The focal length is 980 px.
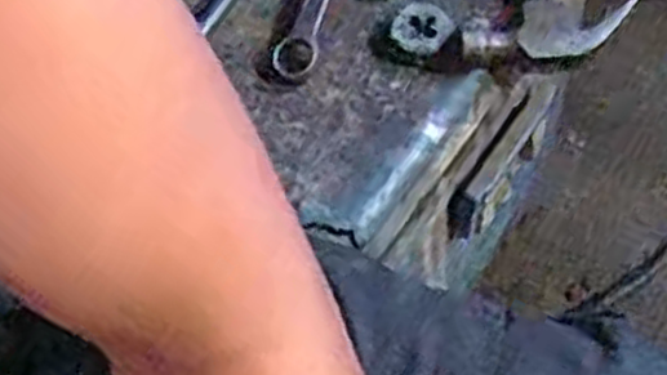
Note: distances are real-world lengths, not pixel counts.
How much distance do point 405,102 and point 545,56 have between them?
0.274 ft

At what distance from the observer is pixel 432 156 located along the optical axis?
0.543m

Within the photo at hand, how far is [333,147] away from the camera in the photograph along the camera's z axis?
21.44 inches

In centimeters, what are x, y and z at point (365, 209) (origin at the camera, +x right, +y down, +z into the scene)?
(1.7, 1.2, 52.5)

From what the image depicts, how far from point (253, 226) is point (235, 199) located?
0.037 ft

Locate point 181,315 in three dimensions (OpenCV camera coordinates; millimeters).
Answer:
(-40, 34, 265)

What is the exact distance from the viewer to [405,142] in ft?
1.751

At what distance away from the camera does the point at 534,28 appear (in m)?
0.568

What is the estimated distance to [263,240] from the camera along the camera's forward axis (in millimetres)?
276

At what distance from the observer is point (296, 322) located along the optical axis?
288mm

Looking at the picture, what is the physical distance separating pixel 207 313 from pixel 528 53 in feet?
1.105

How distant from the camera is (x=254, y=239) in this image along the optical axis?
10.76 inches

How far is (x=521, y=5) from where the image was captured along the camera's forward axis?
577 mm

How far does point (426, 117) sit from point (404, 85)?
2.7cm

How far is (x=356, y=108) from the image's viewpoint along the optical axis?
55.3cm

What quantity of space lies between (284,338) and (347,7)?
34.8cm

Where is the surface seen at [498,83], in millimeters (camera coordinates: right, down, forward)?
(95, -60, 558)

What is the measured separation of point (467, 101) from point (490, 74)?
2.1 centimetres
